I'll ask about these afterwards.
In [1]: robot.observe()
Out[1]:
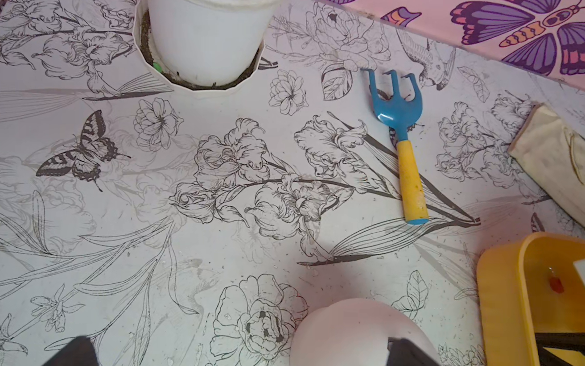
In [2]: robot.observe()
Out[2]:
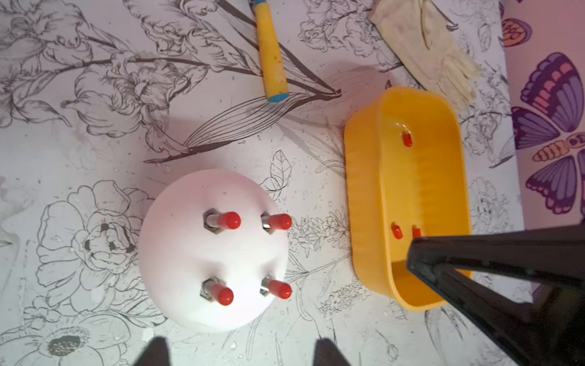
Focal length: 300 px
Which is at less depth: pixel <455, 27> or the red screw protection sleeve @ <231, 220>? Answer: the red screw protection sleeve @ <231, 220>
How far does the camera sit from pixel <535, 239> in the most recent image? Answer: 15.8 cm
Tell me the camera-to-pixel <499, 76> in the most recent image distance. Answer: 68.2 cm
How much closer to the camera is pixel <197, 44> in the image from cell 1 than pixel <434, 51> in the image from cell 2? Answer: 25.8 cm
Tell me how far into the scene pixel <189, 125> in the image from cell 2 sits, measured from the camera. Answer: 29.4 cm
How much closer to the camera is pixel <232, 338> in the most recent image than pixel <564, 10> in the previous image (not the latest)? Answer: 23.2 cm
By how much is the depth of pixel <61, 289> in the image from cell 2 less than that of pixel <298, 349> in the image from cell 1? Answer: 5.8 cm
